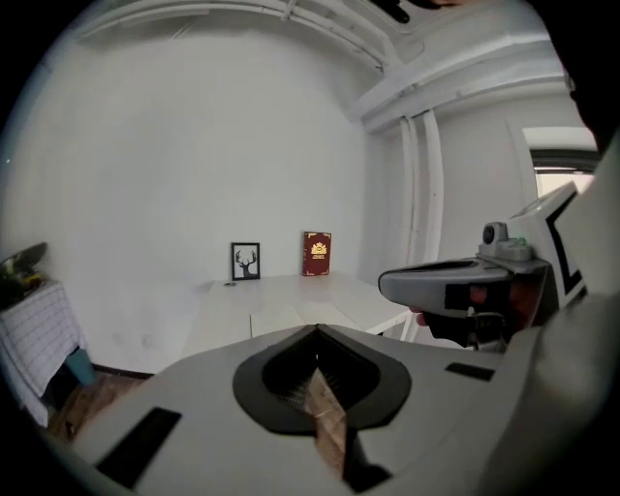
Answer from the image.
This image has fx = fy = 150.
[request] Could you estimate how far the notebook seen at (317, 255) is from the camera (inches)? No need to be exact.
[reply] 35
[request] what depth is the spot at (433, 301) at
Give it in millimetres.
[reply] 89
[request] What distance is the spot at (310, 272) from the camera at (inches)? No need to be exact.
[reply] 35
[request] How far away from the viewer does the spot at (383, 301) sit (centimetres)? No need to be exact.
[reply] 55
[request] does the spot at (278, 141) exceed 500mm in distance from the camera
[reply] yes
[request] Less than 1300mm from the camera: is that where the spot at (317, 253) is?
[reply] yes
